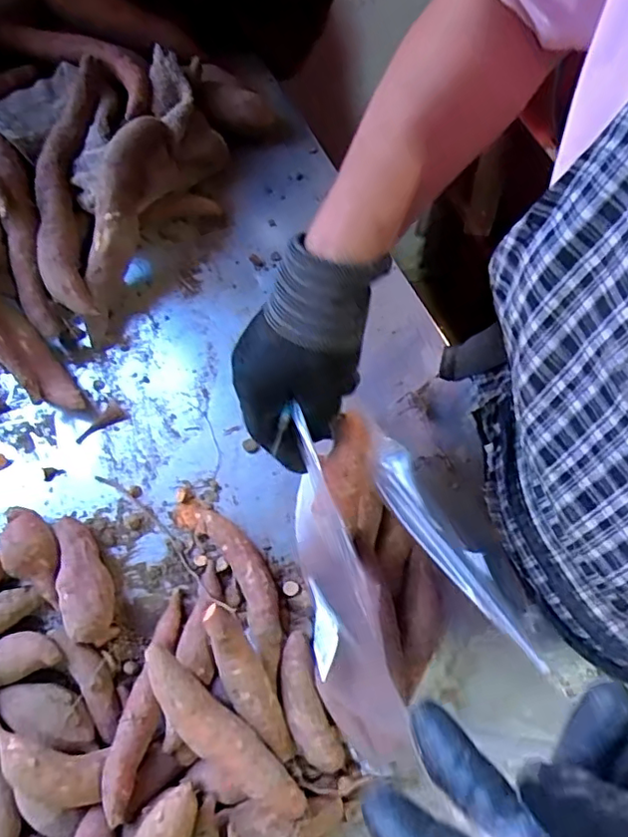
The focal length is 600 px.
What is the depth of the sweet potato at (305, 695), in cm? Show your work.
Opposite edges: (290, 633), (337, 772)
Actual size ≈ 10.4 cm
Size in pixels = √((337 - 290)² + (772 - 633)²) = 147 px
Distance from the camera = focal length × actual size / size in pixels = 600 × 10.4 / 147 = 42.4 cm
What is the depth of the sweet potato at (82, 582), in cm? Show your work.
Opposite edges: (79, 521), (90, 644)
Actual size ≈ 9.4 cm
Size in pixels = √((90 - 79)² + (644 - 521)²) = 123 px
Distance from the camera = focal length × actual size / size in pixels = 600 × 9.4 / 123 = 45.9 cm
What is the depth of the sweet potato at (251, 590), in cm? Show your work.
Opposite edges: (181, 489), (281, 658)
Actual size ≈ 15.0 cm
Size in pixels = √((281 - 181)² + (658 - 489)²) = 196 px
Distance from the camera = focal length × actual size / size in pixels = 600 × 15.0 / 196 = 45.9 cm
